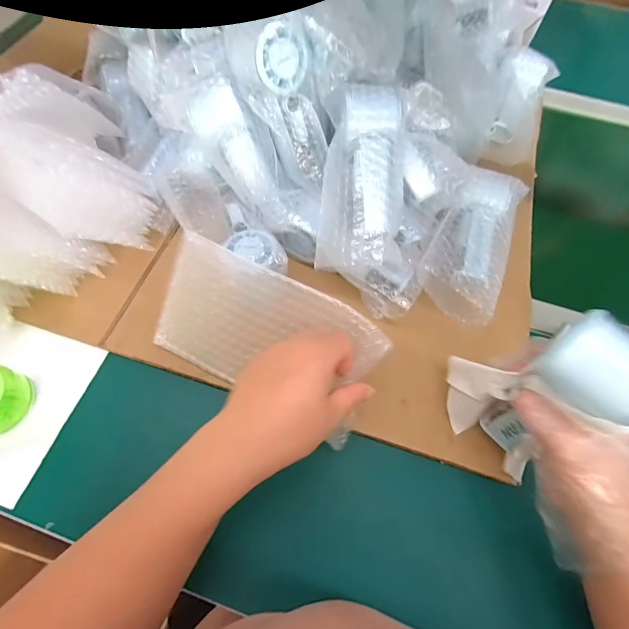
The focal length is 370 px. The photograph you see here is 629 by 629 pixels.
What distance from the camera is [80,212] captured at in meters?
0.357

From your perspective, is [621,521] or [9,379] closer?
[621,521]

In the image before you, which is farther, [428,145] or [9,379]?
[428,145]

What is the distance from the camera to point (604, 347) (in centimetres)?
22.2

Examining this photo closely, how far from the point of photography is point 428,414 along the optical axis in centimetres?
36.4

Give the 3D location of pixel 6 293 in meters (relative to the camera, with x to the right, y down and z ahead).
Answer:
(-0.314, -0.021, 0.377)

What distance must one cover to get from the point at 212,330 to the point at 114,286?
15.8 centimetres

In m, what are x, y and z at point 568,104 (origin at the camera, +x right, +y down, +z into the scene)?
(0.453, -0.375, 0.660)

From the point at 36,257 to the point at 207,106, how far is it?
228 millimetres

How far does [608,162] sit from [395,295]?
1.184 m

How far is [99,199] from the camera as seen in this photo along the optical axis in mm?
367

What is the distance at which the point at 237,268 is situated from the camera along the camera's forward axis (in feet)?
1.082

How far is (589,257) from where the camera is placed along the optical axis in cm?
132.4

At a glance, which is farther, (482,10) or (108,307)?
(482,10)

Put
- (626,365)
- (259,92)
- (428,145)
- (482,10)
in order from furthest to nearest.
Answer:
(482,10) → (428,145) → (259,92) → (626,365)

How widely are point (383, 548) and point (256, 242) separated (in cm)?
32.2

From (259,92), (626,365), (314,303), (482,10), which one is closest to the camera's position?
(626,365)

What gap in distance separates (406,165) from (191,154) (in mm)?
252

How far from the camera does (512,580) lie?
0.326 m

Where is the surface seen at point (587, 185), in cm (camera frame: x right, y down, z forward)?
(89.2, -42.1, 120.9)

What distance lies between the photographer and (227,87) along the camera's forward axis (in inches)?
14.58

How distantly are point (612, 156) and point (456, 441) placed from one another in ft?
3.988

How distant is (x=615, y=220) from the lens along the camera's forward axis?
1194 millimetres
